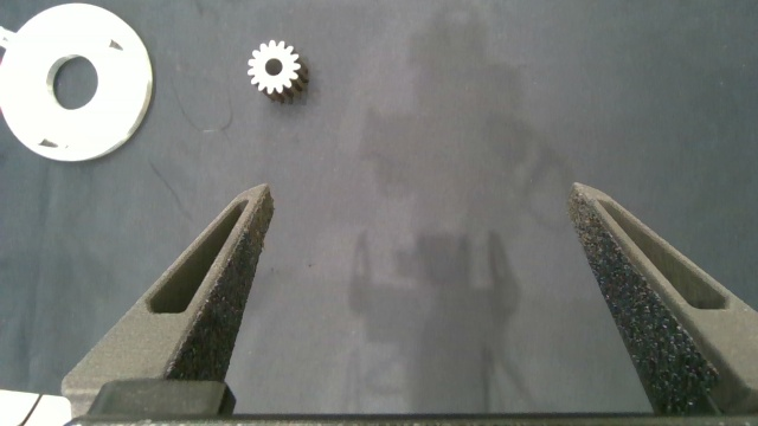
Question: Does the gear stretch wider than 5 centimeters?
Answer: no

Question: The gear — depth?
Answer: 30.7 centimeters

